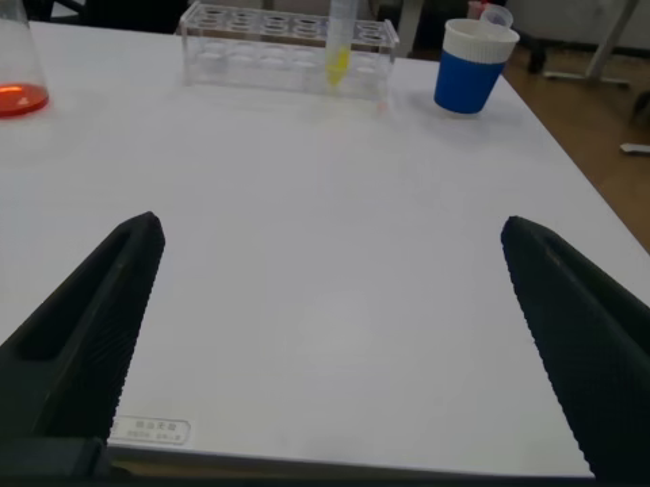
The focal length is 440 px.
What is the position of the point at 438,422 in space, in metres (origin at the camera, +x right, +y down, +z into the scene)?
(0.061, 0.097, 0.239)

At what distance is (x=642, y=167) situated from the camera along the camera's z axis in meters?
2.056

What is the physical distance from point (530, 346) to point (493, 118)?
1.094 feet

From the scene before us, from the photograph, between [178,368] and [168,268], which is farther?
[168,268]

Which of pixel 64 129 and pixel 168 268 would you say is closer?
pixel 168 268

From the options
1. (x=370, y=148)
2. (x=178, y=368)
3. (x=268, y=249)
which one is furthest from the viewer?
(x=370, y=148)

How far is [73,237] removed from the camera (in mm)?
305

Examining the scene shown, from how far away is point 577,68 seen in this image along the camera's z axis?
9.924 feet

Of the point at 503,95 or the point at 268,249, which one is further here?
the point at 503,95

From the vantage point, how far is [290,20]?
1.682 feet

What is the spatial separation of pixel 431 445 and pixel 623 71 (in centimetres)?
366.3

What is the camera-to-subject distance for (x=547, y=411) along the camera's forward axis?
0.253 m

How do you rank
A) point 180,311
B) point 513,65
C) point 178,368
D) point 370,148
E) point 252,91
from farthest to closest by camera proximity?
1. point 513,65
2. point 252,91
3. point 370,148
4. point 180,311
5. point 178,368

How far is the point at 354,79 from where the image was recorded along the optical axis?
0.523 m

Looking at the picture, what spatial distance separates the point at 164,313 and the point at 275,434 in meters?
0.103

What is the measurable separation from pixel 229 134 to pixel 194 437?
1.000ft

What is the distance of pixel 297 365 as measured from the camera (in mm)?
253

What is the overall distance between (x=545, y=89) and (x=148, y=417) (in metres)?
2.939

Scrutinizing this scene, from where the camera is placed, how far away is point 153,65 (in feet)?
1.765

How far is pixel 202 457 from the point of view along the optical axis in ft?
0.691

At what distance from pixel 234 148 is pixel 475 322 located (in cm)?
26.5

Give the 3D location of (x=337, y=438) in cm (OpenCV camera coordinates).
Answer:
(0.6, 10.1, 22.5)

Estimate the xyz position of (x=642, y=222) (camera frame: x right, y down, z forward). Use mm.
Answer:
(1198, -79, 1719)
